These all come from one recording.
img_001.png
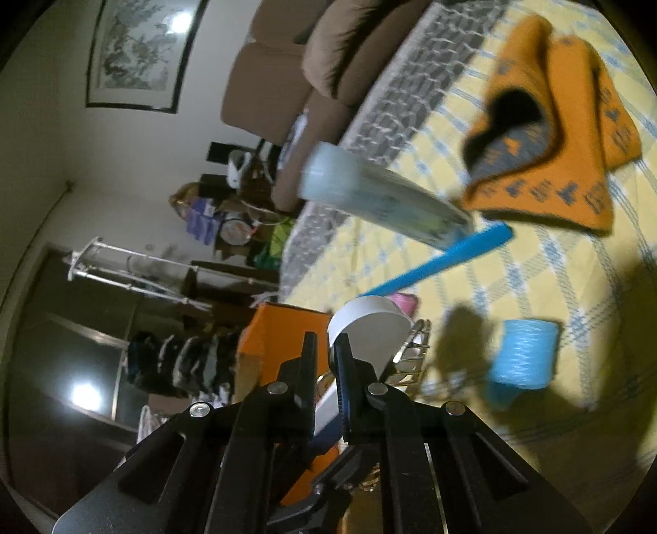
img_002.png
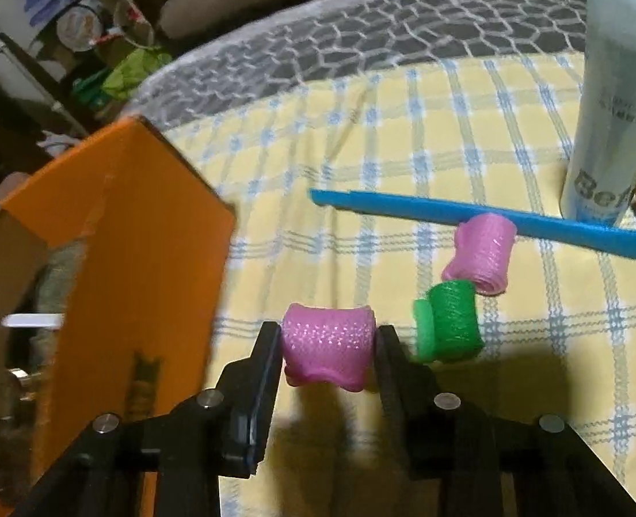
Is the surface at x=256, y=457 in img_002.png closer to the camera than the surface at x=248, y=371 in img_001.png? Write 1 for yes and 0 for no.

1

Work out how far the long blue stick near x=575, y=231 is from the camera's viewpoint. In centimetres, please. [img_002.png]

12 centimetres

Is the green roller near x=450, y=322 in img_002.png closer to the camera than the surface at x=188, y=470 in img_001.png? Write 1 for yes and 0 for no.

0

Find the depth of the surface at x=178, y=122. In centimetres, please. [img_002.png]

33 centimetres

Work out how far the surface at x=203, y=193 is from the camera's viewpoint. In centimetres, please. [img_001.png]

168 centimetres

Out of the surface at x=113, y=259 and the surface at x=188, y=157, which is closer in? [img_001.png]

the surface at x=113, y=259

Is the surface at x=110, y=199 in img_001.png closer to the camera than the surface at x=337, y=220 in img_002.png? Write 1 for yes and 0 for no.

0

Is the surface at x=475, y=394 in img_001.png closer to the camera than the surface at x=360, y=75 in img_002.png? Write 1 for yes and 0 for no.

1

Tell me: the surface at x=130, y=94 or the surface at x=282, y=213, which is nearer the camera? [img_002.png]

the surface at x=282, y=213

